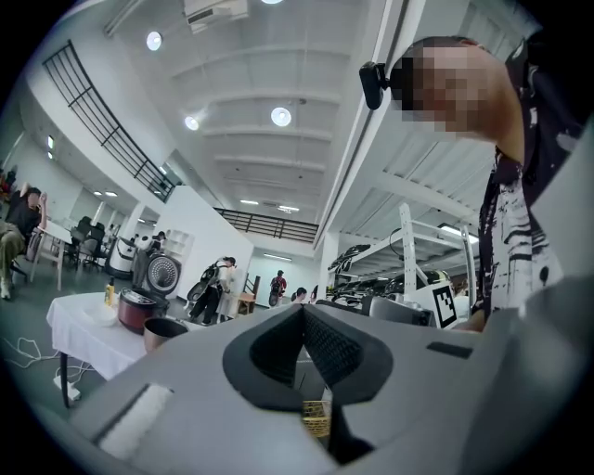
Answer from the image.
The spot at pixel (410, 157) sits 1124 millimeters from the camera.
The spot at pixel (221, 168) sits 6406 millimeters from the camera.
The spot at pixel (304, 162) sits 5571 millimeters from the camera.
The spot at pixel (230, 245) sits 3592 millimeters from the camera.
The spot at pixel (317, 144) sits 4641 millimeters from the camera.
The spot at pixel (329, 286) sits 2239 millimeters from the camera.
